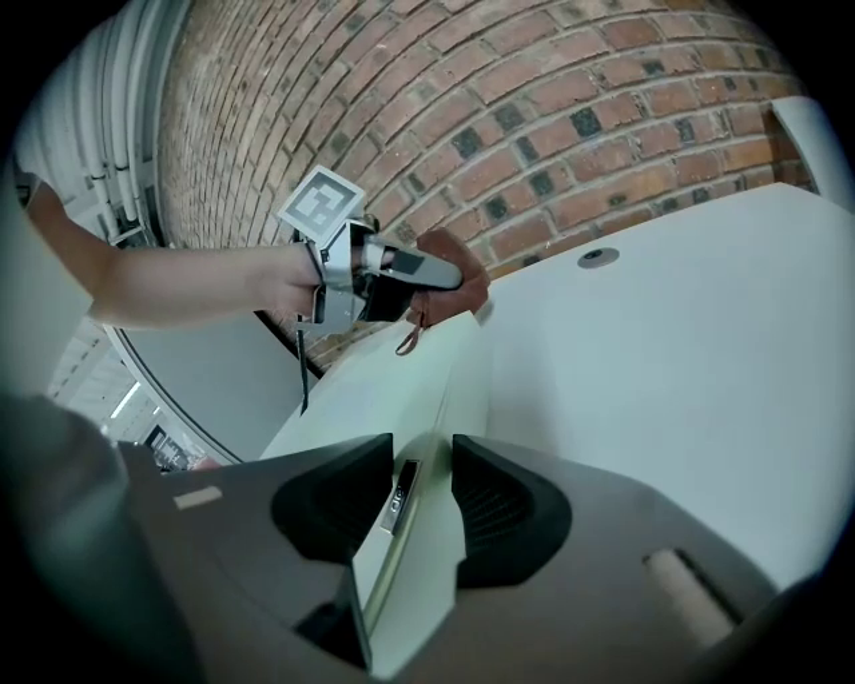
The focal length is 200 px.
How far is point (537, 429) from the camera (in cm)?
12.9
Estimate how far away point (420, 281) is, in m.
0.197
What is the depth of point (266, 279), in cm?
16.2
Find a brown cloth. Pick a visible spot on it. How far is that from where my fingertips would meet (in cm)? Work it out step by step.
Where the fingertips would meet: pixel (414, 434), depth ≈ 10.7 cm
Brown cloth: pixel (432, 307), depth ≈ 21.1 cm
Forward = object depth − fingertip depth = 21.1 − 10.7 = 10.4 cm
Right of the fingertips ≈ 1.2 cm
Down from the fingertips ≈ -8.6 cm
Distance = √(forward² + right² + down²) = √(10.4² + 1.2² + (-8.6)²) = 13.5 cm
